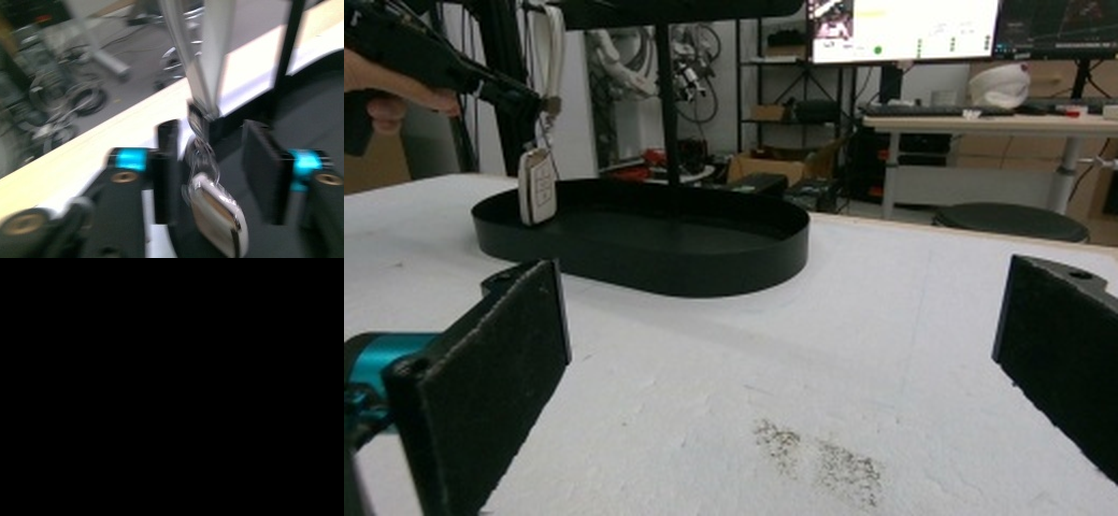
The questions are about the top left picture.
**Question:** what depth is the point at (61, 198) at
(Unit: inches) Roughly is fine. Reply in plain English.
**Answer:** The point at (61, 198) appears at a camera distance of 9 in.

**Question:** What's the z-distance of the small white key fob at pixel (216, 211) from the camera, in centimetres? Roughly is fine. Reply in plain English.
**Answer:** The camera is separated from the small white key fob at pixel (216, 211) by 10 cm.

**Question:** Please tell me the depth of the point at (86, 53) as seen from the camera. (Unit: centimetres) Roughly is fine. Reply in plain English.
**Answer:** The z-distance from the camera to the point at (86, 53) is 177 cm.

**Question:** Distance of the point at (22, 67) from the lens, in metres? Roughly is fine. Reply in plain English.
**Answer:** The distance from the camera to the point at (22, 67) is 1.35 m.

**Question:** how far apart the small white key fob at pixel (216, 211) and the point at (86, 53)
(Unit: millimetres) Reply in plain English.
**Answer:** The point at (86, 53) lies at a distance from the small white key fob at pixel (216, 211) of about 1887 mm.

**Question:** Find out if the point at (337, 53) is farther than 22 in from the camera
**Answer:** No.

